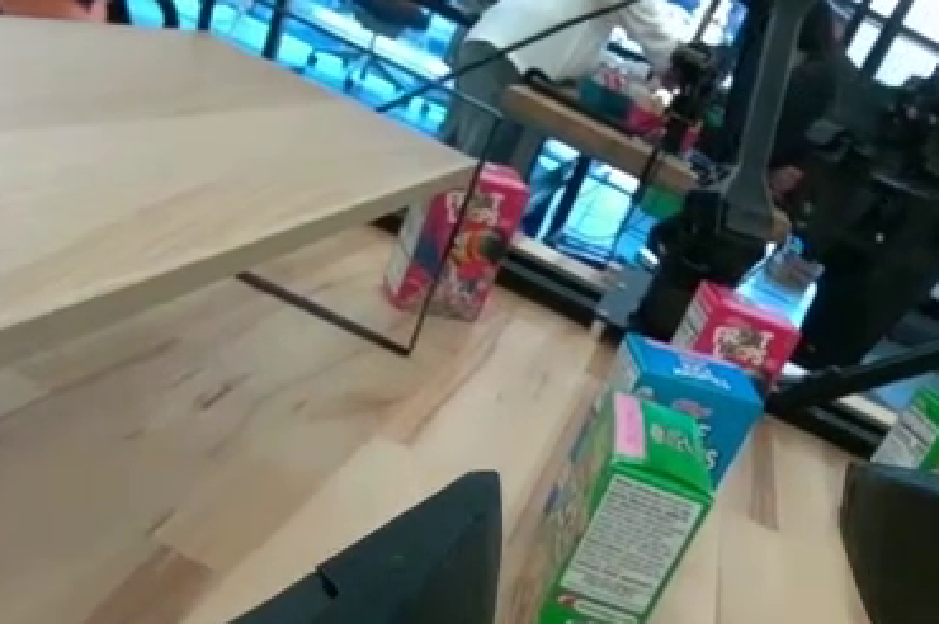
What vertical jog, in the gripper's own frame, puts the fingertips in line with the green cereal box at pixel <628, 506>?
down 10.4cm

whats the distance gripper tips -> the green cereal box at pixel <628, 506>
21.0cm

